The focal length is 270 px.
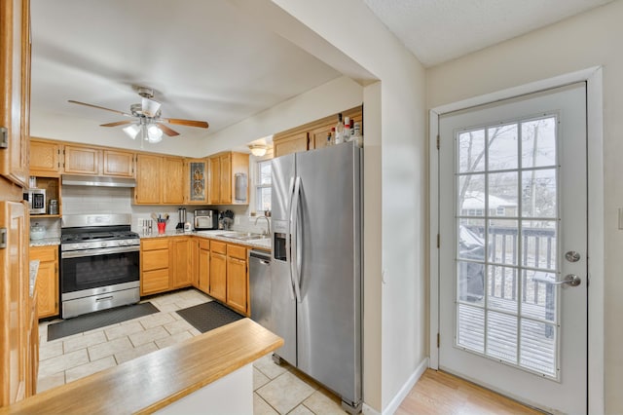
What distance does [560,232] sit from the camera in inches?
69.1

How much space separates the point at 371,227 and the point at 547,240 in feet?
3.91

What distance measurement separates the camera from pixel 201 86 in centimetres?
261

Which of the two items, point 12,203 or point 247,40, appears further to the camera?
point 247,40

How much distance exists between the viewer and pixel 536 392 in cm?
182

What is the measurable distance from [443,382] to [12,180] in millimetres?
2734

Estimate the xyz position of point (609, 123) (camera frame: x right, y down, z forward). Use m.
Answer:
(1.76, -0.50, 1.58)

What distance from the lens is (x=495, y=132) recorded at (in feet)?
6.56

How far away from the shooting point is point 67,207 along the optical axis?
12.2 ft

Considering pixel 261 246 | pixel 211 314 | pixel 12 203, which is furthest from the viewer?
pixel 211 314

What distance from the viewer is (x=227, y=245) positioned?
3438 millimetres

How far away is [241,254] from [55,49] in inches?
91.9

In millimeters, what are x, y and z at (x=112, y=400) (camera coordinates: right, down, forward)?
(-441, 428, 595)

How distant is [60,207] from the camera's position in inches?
138

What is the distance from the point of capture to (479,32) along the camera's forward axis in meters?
1.82

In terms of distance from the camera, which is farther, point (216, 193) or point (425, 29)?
point (216, 193)

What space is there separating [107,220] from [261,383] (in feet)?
11.2

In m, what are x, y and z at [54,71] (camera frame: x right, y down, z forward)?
(-2.19, -1.16, 2.29)

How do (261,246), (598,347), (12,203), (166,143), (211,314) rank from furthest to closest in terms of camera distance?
(166,143) > (211,314) > (261,246) > (598,347) > (12,203)

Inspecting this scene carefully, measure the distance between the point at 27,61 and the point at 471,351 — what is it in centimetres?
304

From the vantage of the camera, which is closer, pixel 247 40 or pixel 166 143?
pixel 247 40

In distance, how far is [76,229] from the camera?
3711 mm

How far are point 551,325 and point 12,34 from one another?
2.85 meters
